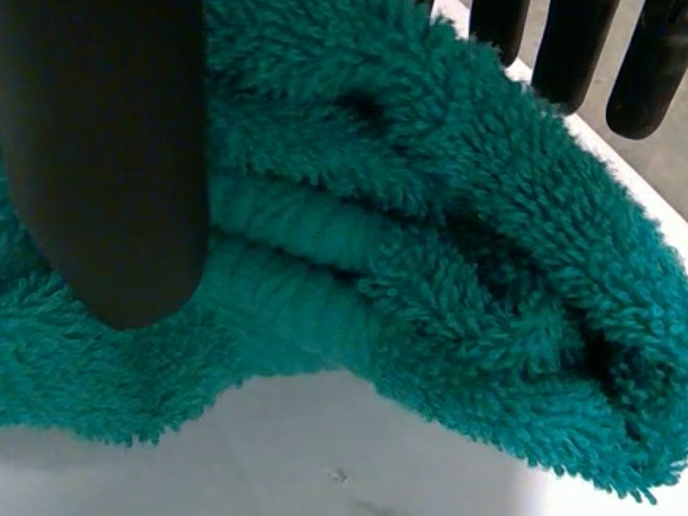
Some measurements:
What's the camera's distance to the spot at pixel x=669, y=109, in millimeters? Somewhere near 562 millimeters.
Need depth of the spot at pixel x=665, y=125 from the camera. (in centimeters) About 56.7 centimeters.
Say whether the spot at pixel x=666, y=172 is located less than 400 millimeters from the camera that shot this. Nope.
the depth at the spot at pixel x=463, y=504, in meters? It's 0.154 meters away.
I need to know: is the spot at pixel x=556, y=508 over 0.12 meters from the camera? Yep.
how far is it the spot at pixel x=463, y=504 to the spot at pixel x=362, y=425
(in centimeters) I get 3.2 centimeters.
